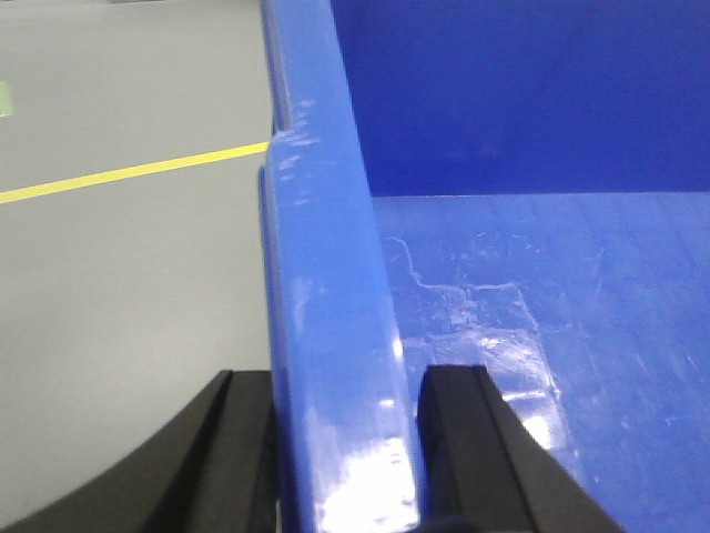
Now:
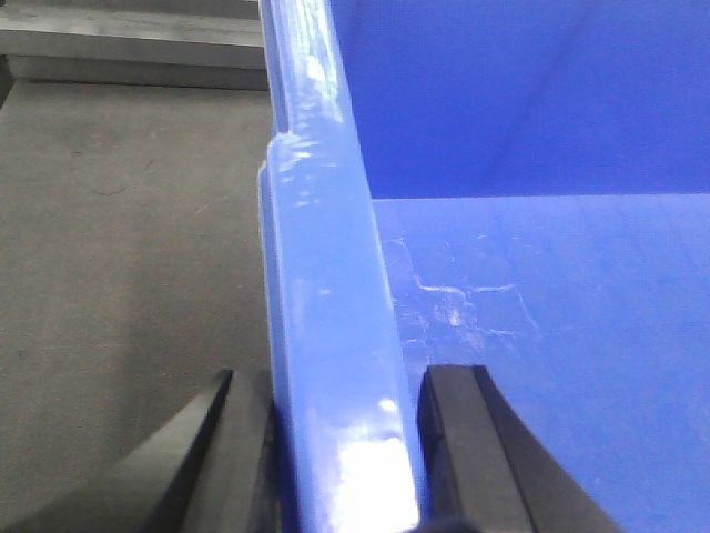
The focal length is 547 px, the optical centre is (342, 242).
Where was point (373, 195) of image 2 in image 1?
[373, 194]
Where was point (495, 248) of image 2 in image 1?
[495, 246]
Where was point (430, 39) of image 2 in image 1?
[430, 35]
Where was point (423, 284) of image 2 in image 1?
[423, 282]
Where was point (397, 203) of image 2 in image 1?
[397, 201]
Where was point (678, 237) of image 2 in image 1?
[678, 235]
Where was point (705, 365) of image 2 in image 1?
[705, 364]
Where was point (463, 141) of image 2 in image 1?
[463, 138]
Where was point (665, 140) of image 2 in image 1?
[665, 138]
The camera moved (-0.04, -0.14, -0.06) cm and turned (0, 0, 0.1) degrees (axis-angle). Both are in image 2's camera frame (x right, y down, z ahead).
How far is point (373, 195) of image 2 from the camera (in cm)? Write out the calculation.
Match in image 1: (373, 194)
Lens distortion: small
With the camera's turn undone = (373, 194) rotated by (0, 0, -0.1) degrees = (373, 194)
Disparity in y = 194 − 195 = -1 px, too small to triangulate
Depth ≈ 34.0 cm
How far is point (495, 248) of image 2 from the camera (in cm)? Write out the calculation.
Match in image 1: (495, 246)
Lens distortion: small
With the camera's turn undone = (495, 246) rotated by (0, 0, -0.1) degrees = (495, 246)
Disparity in y = 246 − 248 = -2 px, too small to triangulate
Depth ≈ 32.9 cm
